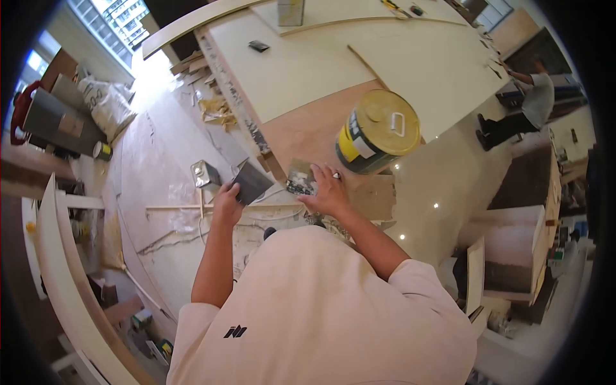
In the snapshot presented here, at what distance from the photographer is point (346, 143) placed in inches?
18.43

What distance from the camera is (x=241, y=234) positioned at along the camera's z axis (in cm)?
132.8

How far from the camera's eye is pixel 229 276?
1.281ft

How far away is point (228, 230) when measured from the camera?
0.440 m

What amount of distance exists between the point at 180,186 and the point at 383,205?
153.5 centimetres

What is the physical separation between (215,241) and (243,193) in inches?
6.43

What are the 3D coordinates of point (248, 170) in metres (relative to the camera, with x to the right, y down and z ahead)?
(-0.144, -0.065, 0.531)

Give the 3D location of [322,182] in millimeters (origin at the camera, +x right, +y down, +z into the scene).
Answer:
(54, -30, 490)

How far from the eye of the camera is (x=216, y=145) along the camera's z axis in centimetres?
137.1

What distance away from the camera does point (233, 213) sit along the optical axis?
47.4cm

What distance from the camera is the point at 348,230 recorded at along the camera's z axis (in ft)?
1.493

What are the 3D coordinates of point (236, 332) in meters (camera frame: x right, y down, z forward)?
(-0.079, 0.169, 0.189)

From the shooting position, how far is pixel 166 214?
128.5cm

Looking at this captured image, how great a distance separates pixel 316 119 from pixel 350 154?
0.176 meters

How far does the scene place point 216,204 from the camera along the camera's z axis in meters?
0.460
